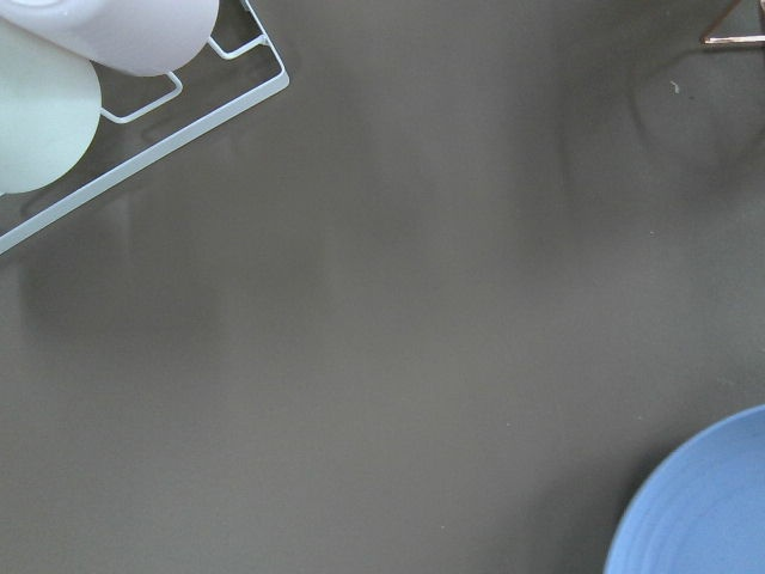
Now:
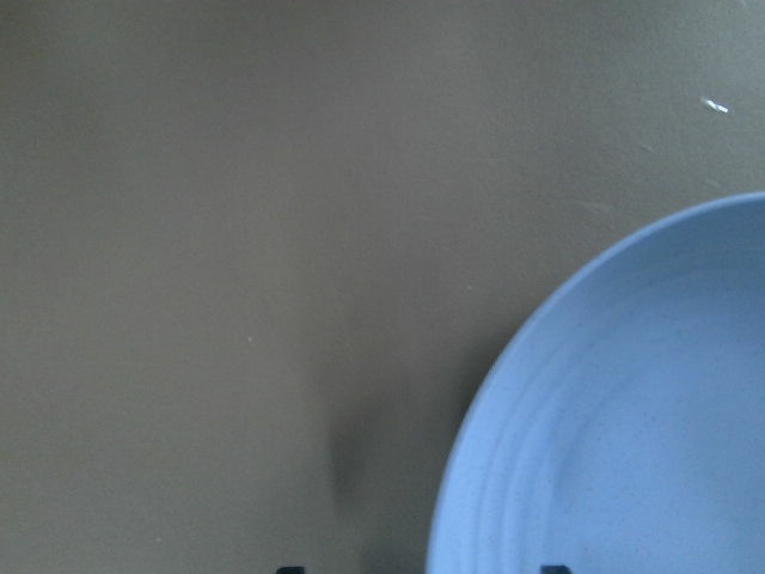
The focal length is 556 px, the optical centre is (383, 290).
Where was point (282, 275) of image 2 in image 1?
[522, 388]
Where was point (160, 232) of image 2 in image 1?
[458, 354]
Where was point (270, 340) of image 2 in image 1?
[510, 424]
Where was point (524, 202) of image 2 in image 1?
[672, 368]
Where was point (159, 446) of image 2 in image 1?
[441, 473]
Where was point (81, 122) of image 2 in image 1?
[425, 288]
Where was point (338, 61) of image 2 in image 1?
[570, 271]
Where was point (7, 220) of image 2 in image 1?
[380, 335]
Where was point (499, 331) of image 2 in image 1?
[647, 444]
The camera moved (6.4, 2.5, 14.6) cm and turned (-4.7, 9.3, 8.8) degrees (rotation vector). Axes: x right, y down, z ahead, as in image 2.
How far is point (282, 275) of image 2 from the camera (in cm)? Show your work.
Same point in image 1: (522, 388)
Lens distortion: small
Without the rotation = (522, 388) rotated by (4.7, -9.3, -8.8) degrees = (438, 325)
Disparity in x = 438 - 282 = 156 px
Pixels from centre = 438 - 383 = 55 px
Depth = (focal length · move right - pixels from centre · move ahead) / disparity = (556 · 6.4 - 55 · 14.6) / 156 = (3558.4 - 803) / 156 = 2755.4 / 156 = 17.7 cm
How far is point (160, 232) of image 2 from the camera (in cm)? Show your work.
Same point in image 1: (458, 354)
Lens distortion: small
Without the rotation = (458, 354) rotated by (4.7, -9.3, -8.8) degrees = (373, 303)
Disparity in x = 373 - 160 = 213 px
Pixels from centre = 373 - 383 = -10 px
Depth = (focal length · move right - pixels from centre · move ahead) / disparity = (556 · 6.4 - (-10) · 14.6) / 213 = (3558.4 - (-146)) / 213 = 3704.4 / 213 = 17.4 cm
